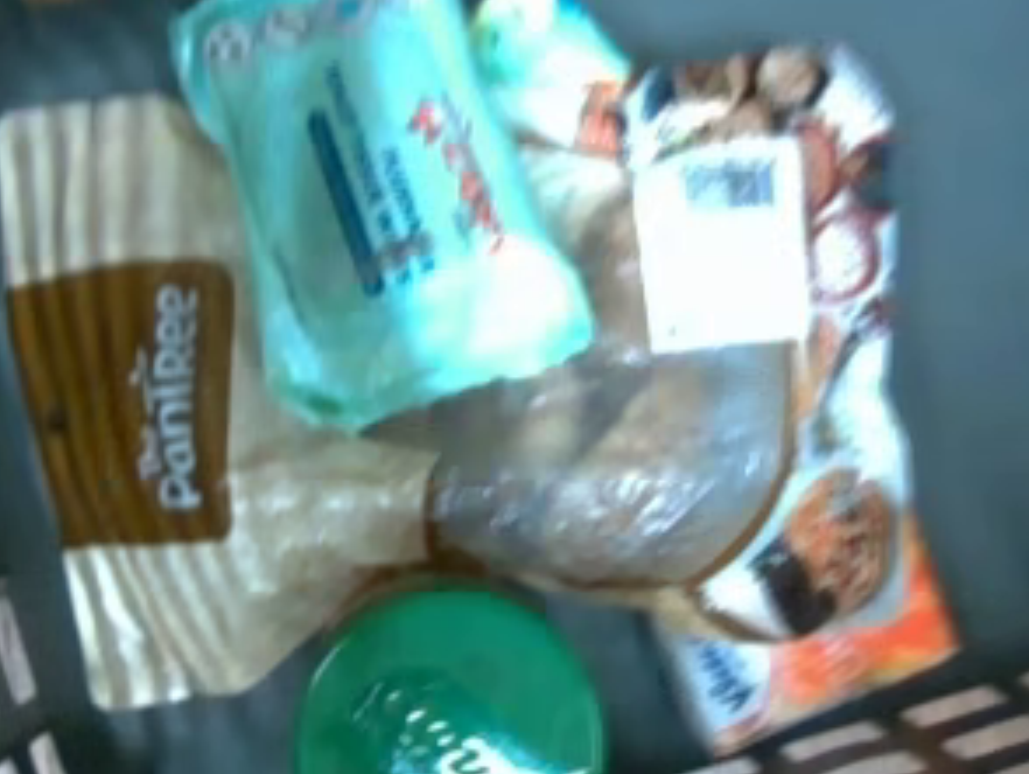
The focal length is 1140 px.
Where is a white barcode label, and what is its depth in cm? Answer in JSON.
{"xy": [722, 194], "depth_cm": 27.0}
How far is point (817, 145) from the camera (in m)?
0.27
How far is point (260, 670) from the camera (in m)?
0.29
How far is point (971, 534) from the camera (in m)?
0.33
